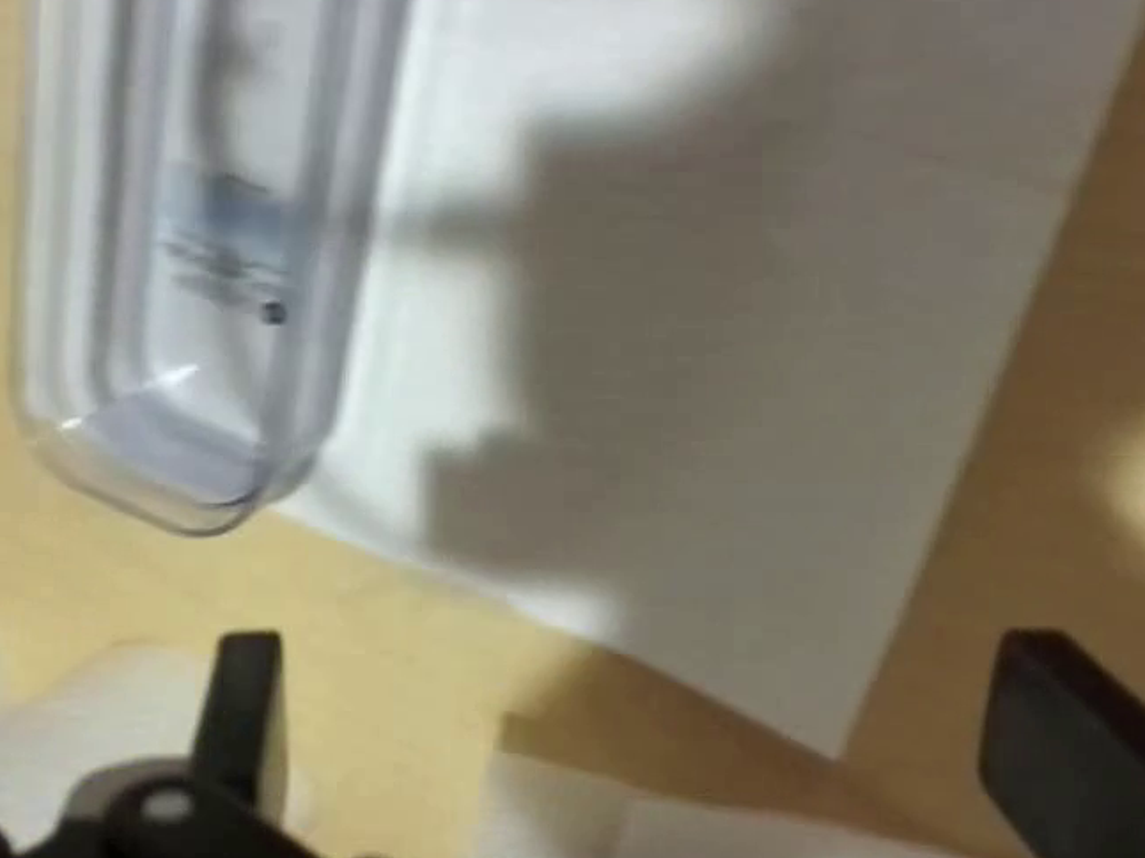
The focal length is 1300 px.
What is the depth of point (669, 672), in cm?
36.3
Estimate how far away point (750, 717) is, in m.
0.357
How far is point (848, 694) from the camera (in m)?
0.342
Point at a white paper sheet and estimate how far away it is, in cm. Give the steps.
Pixel: (752, 114)
Endpoints: (402, 94), (1008, 339)
Size in the image = √((1008 − 402)² + (339 − 94)²) = 654 px
Actual size ≈ 15.8 cm
Distance from the camera = focal length × actual size / size in the image = 1300 × 15.8 / 654 = 31.4 cm
